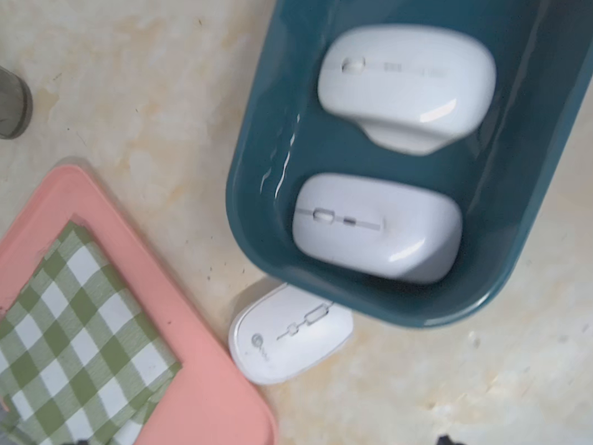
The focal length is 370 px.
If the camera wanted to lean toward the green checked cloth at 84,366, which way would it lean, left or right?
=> left
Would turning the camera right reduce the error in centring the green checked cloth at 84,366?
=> no
